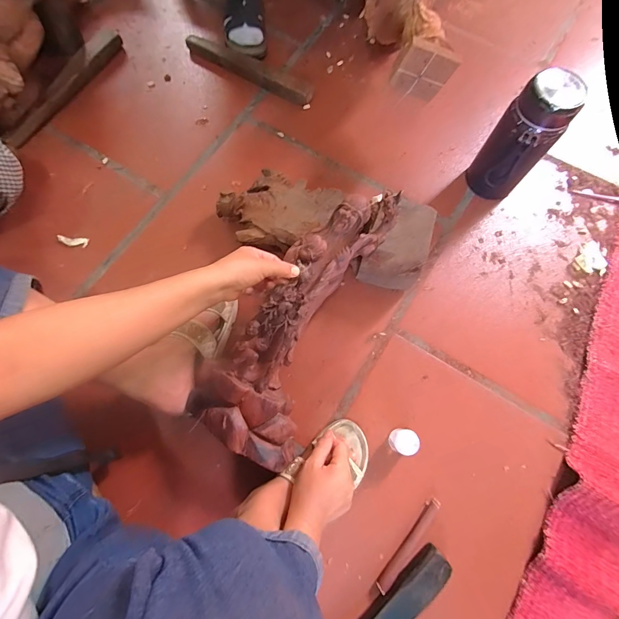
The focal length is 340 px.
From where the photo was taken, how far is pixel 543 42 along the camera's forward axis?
805 millimetres

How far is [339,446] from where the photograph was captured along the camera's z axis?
1.522ft

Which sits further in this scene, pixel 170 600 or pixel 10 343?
pixel 10 343

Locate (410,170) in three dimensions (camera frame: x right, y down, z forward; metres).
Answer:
(0.216, -0.295, 0.714)

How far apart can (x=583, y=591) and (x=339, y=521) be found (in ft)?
1.140

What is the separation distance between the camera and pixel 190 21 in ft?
2.719

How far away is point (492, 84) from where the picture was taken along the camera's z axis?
29.79 inches

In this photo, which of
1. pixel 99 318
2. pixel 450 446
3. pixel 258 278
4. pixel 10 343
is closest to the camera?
pixel 10 343

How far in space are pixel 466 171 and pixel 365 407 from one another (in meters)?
0.519

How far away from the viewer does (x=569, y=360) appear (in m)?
0.579

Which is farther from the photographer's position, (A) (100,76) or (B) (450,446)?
(A) (100,76)

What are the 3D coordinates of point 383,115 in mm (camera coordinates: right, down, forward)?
(162, -426, 735)

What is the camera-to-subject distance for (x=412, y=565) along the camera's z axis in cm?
48.0

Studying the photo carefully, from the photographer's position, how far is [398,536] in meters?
0.505

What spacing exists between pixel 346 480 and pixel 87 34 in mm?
1090

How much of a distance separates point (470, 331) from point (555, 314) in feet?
0.524

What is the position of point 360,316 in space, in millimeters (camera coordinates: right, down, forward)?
(92, 12, 609)

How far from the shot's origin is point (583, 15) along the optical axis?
0.827 m

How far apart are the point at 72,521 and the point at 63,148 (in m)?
0.738

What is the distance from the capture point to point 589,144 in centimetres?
71.0

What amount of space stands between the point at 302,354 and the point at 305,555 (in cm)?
34.6

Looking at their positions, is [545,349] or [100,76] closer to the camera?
[545,349]

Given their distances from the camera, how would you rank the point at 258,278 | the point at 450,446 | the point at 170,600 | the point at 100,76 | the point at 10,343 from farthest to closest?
the point at 100,76 > the point at 450,446 > the point at 258,278 > the point at 10,343 > the point at 170,600
